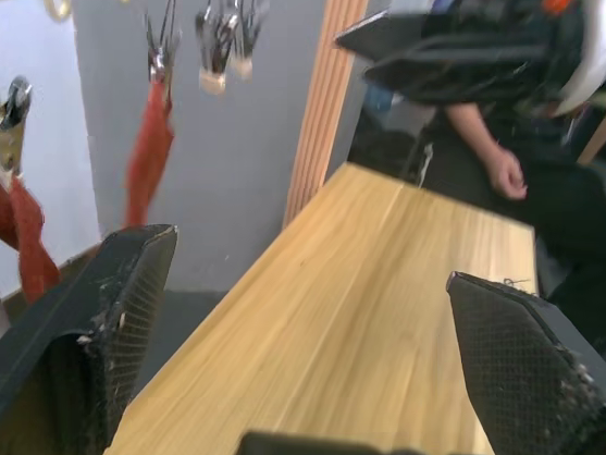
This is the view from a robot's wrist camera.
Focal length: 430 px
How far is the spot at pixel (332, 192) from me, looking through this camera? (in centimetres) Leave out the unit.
61.6

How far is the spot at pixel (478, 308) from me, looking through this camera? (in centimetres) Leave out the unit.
9.4

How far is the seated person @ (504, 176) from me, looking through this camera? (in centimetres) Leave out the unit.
104.3

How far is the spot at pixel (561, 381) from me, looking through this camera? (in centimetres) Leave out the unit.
6.8

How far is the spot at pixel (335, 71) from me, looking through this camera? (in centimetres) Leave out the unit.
49.9

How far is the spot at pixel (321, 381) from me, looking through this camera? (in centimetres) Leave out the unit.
34.3

